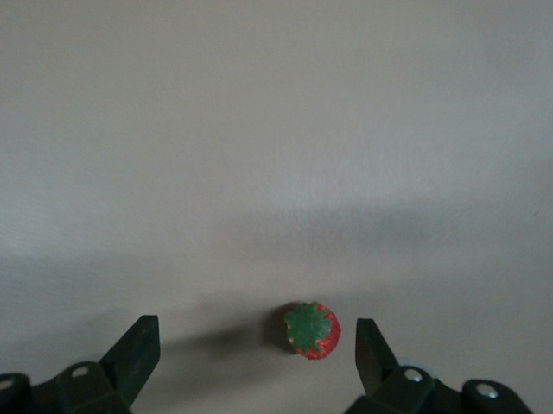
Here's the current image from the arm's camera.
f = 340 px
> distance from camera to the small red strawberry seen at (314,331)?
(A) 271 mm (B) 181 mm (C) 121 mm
(B) 181 mm
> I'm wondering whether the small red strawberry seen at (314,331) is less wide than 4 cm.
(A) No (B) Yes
(B) Yes
